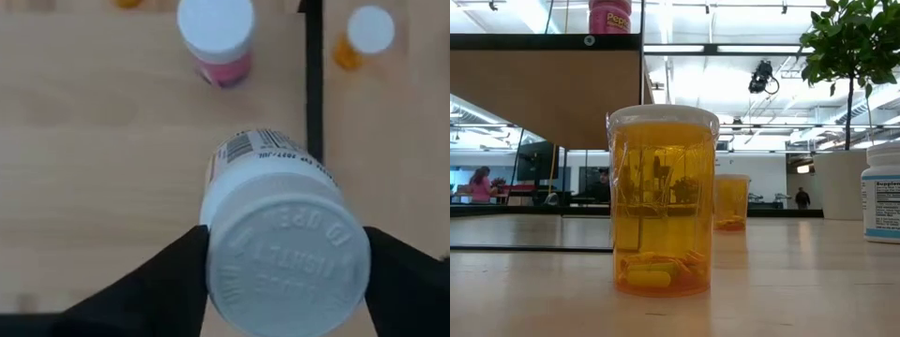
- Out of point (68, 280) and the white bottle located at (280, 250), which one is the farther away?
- point (68, 280)
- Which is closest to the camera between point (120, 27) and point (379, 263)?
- point (379, 263)
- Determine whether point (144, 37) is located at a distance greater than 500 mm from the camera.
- nope
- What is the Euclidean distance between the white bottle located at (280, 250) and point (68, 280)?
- ~219 mm
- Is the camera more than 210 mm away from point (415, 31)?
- yep
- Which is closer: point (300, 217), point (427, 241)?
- point (300, 217)
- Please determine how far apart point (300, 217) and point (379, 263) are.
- ~23 mm
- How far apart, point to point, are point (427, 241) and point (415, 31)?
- ~241 mm
